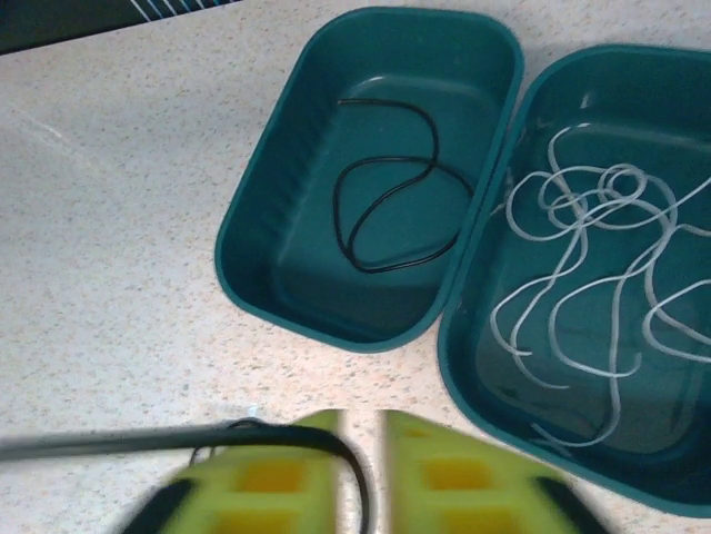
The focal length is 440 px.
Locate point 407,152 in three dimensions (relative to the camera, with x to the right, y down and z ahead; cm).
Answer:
(4.0, -9.6, 35.1)

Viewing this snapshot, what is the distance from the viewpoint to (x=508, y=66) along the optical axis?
292mm

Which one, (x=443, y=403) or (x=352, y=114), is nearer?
(x=443, y=403)

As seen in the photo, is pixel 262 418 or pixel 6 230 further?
pixel 6 230

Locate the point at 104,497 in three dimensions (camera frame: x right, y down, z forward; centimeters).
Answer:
(-20.0, 17.9, 34.1)

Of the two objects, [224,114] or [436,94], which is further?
[224,114]

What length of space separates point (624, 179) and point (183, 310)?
35.3cm

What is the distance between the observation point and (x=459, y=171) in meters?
0.33

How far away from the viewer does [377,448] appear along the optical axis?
295 mm

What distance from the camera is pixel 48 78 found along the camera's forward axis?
1.711 feet

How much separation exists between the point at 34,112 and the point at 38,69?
0.07 metres

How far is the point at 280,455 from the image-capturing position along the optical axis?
0.235 feet

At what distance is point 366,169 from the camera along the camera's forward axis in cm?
35.7

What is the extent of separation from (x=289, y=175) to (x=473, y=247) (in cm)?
16.8

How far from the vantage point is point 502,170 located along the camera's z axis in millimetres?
258

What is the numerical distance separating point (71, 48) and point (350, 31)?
1.316ft

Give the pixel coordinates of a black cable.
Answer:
[387,162]

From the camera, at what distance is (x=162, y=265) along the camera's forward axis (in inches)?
15.40
